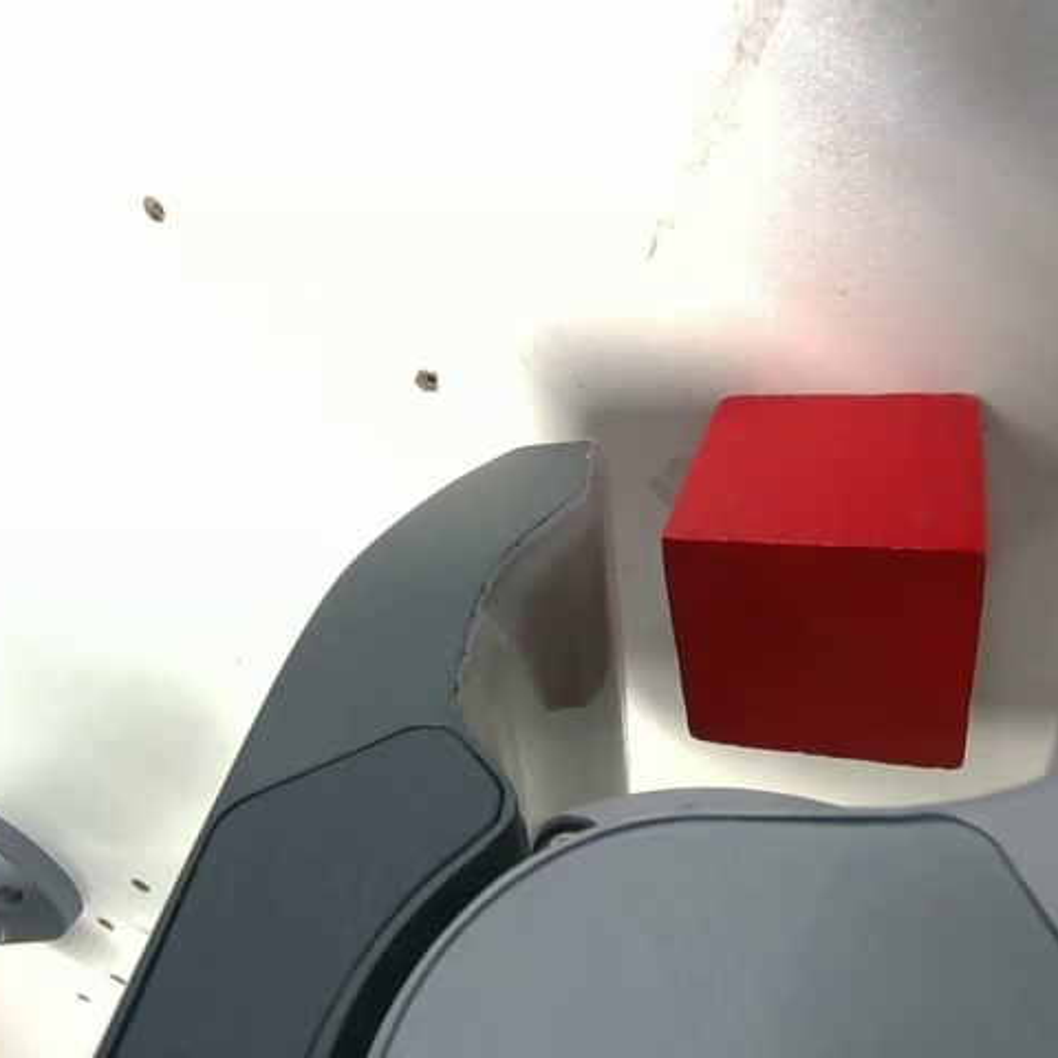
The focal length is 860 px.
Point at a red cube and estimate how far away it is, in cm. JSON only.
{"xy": [827, 527], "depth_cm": 10.5}
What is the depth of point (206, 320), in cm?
16.7
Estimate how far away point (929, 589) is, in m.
0.10
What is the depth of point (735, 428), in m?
0.13
